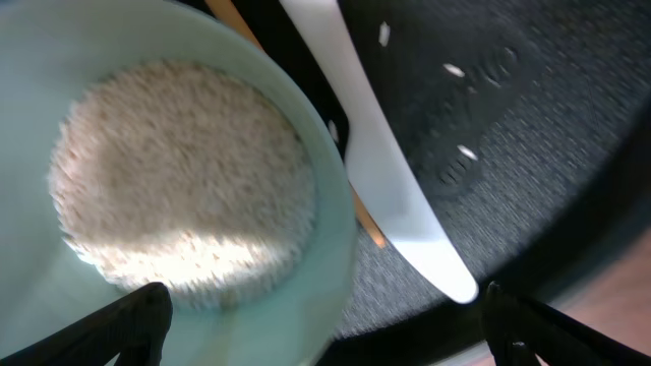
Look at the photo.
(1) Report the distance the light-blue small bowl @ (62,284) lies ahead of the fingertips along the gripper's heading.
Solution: 20 mm
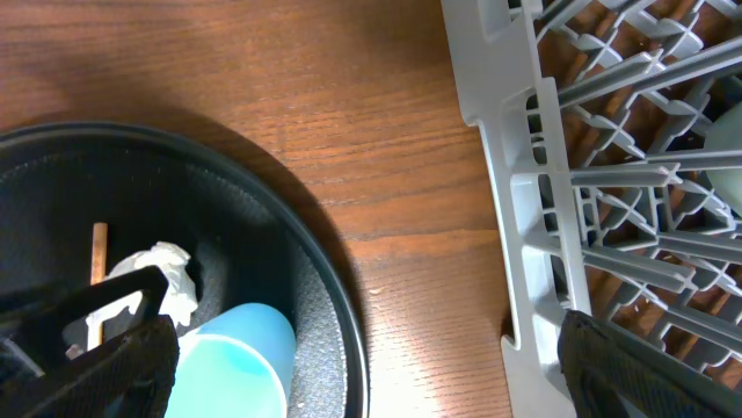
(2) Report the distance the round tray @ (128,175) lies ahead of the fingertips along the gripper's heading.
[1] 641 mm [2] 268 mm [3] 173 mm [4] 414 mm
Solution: [3]
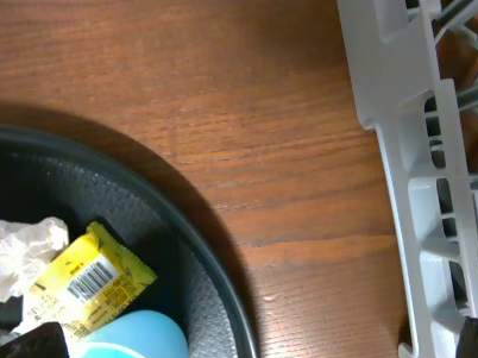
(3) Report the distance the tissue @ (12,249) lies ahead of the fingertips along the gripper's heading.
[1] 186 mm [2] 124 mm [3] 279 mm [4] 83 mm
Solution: [2]
